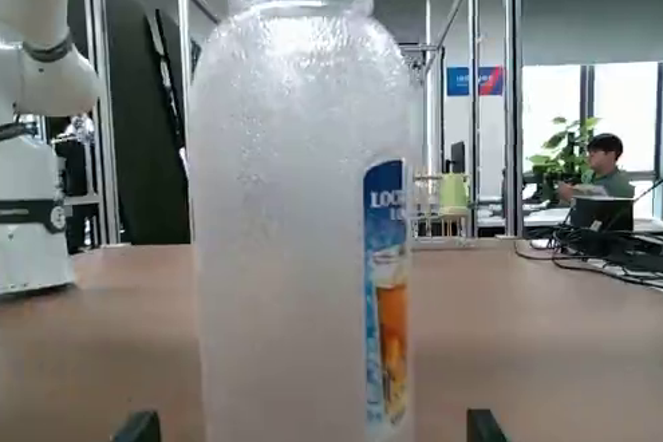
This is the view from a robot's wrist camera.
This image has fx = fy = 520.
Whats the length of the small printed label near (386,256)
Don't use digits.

Ten centimetres

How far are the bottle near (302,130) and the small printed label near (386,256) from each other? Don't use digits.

Five centimetres

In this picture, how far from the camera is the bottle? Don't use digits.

Seventeen centimetres

